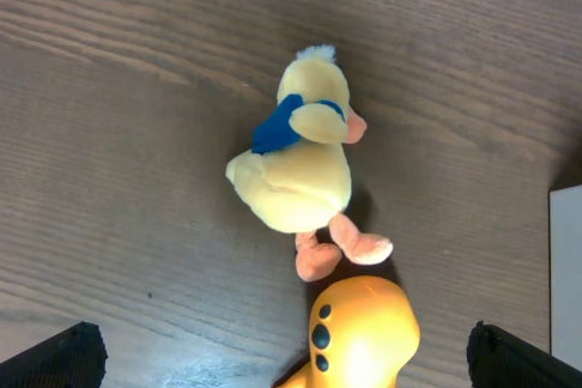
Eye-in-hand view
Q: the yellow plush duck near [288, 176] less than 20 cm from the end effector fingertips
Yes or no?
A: yes
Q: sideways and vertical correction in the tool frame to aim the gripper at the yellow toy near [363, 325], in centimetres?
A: 4.6 right / 8.2 down
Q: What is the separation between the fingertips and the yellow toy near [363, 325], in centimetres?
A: 13.3
